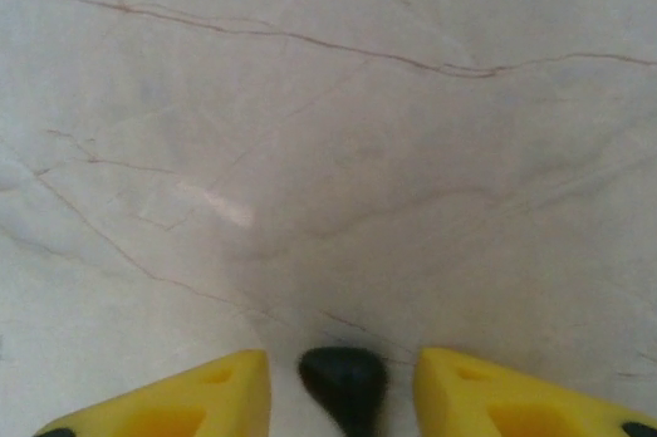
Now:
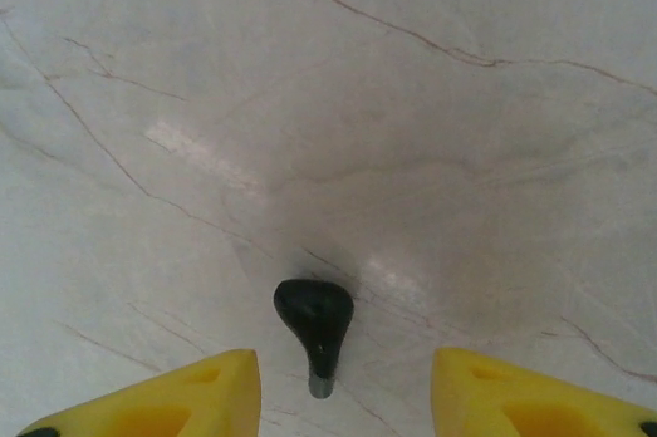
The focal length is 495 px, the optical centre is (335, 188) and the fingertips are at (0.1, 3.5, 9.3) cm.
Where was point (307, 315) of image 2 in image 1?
[335, 386]
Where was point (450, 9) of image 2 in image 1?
[430, 23]
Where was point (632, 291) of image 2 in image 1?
out of view
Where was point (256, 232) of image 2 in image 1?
[270, 302]
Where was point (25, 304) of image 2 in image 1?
[54, 409]
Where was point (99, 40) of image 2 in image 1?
[79, 126]
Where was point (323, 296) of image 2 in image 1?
[349, 362]
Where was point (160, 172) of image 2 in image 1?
[160, 252]
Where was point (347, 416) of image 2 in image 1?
out of view
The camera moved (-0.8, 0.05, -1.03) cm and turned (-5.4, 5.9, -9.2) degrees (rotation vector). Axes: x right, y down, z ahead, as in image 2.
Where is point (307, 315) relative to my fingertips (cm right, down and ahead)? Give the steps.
Same point in image 1: (335, 386)
Lens distortion: small
Without the rotation = (335, 386) rotated by (5.4, -5.9, 9.2) degrees = (258, 329)
Disparity in x = 258 − 307 = -49 px
Pixels from centre = 258 − 335 = -77 px
Depth = (focal length × move right − pixels from centre × move ahead) / disparity = (495 × (-0.8) − (-77) × (-1.03)) / (-49) = (-396 − 79.31) / (-49) = -475.31 / (-49) = 9.7 cm
Right of the camera = (x − centre x) × depth / focal length = (307 − 335) × 9.7 / 495 = -0.5 cm
Down from the camera = (y − centre y) × depth / focal length = (315 − 188) × 9.7 / 495 = 2.5 cm
Offset = (right, down, depth) − fingertips = (-0.5, 2.5, 9.7) − (0.1, 3.5, 9.3) = (-0.6, -1.0, 0.4) cm
Would the fingertips close on that exact spot? maybe
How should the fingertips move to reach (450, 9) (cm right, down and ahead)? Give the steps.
Same point in image 1: (430, 23)
Lens distortion: small
Without the rotation = (430, 23) rotated by (5.4, -5.9, 9.2) degrees = (410, -13)
Disparity in x = 410 − 450 = -40 px
Pixels from centre = 410 − 335 = 75 px
Depth = (focal length × move right − pixels from centre × move ahead) / disparity = (495 × (-0.8) − 75 × (-1.03)) / (-40) = (-396 − (-77.25)) / (-40) = -318.75 / (-40) = 8.0 cm
Right of the camera = (x − centre x) × depth / focal length = (450 − 335) × 8.0 / 495 = 1.9 cm
Down from the camera = (y − centre y) × depth / focal length = (9 − 188) × 8.0 / 495 = -2.9 cm
Offset = (right, down, depth) − fingertips = (1.9, -2.9, 8.0) − (0.1, 3.5, 9.3) = (1.8, -6.4, -1.3) cm
Would the fingertips close on that exact spot? no
